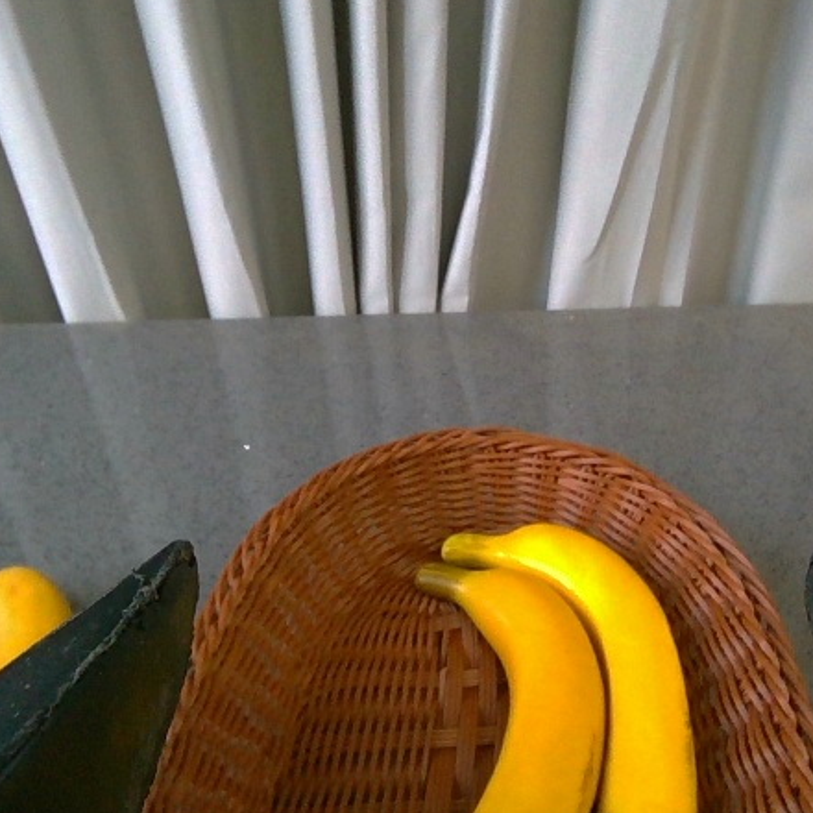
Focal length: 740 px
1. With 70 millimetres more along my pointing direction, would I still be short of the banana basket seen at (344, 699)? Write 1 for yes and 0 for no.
1
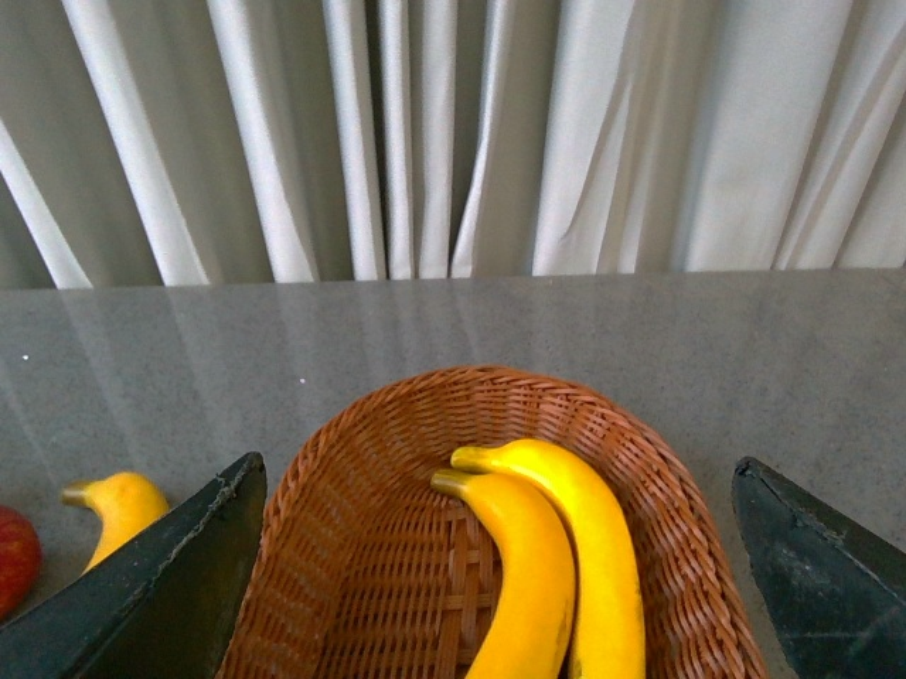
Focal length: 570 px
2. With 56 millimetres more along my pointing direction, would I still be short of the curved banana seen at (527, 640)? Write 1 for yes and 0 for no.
1
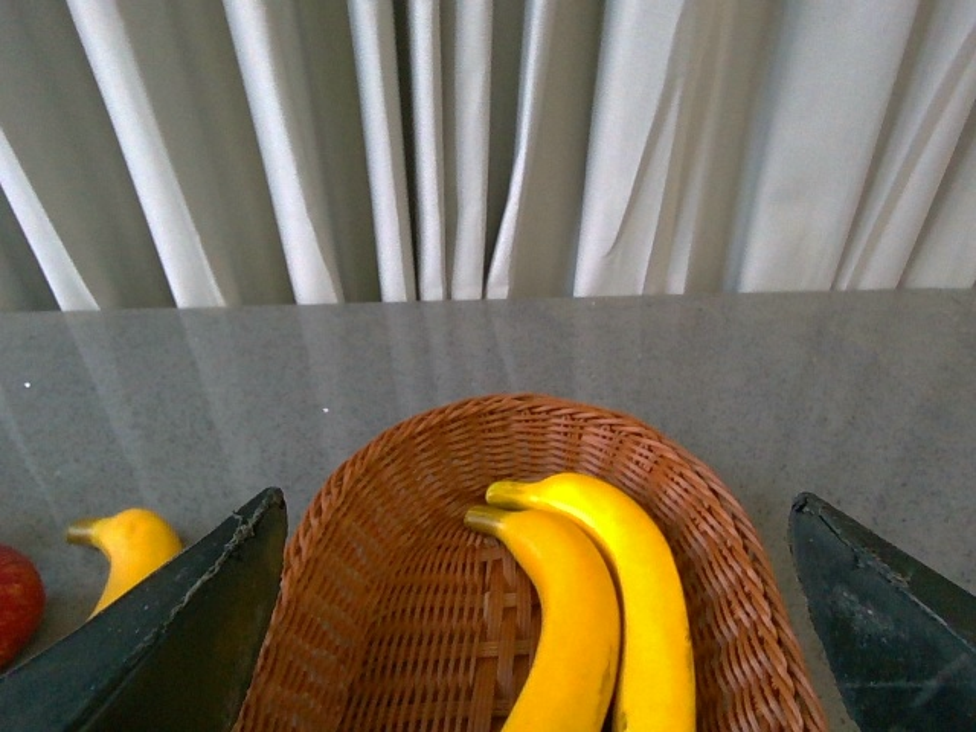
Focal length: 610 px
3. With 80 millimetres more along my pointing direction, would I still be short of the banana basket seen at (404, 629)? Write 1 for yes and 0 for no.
1
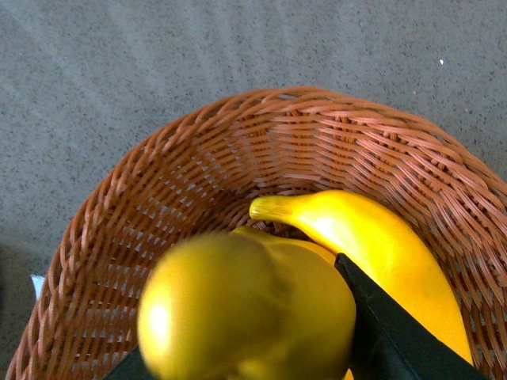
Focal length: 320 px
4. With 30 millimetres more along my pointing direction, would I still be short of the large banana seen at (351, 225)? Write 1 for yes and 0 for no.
1
